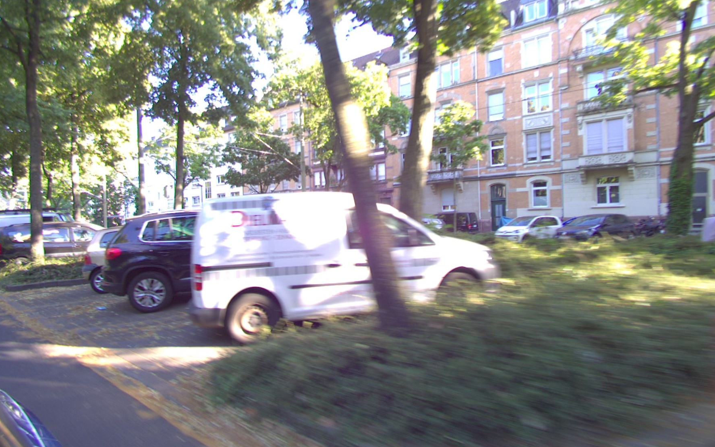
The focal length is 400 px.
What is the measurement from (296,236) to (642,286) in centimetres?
382

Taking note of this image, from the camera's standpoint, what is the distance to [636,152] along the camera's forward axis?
28.5 m

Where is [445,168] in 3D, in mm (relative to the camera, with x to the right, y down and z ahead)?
(7781, -4708, 36070)

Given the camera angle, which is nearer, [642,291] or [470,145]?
[642,291]

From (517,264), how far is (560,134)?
94.4ft

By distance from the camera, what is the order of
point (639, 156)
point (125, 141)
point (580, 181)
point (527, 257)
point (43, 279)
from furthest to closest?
point (580, 181)
point (639, 156)
point (125, 141)
point (43, 279)
point (527, 257)

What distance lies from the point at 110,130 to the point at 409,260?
23.9m

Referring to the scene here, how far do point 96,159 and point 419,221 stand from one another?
125ft

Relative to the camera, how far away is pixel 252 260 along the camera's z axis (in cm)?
471

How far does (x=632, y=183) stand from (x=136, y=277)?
105ft

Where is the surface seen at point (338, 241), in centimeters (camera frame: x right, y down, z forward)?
(-24, 22, 495)

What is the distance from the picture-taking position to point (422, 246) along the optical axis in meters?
5.24

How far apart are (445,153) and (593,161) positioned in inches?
470

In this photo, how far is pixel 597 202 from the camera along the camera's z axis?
99.4 ft

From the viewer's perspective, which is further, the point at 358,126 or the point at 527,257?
the point at 527,257

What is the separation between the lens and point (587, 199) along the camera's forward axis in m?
30.5

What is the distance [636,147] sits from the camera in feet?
93.7

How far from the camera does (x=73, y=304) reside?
25.5 feet

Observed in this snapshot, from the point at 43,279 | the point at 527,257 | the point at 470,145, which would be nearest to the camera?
the point at 527,257

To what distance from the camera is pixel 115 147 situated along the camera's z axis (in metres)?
26.9

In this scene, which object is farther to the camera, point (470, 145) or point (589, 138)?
point (589, 138)

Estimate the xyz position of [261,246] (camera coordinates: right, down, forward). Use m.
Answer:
(-1.14, 0.27, 4.76)

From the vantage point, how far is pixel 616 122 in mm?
28577
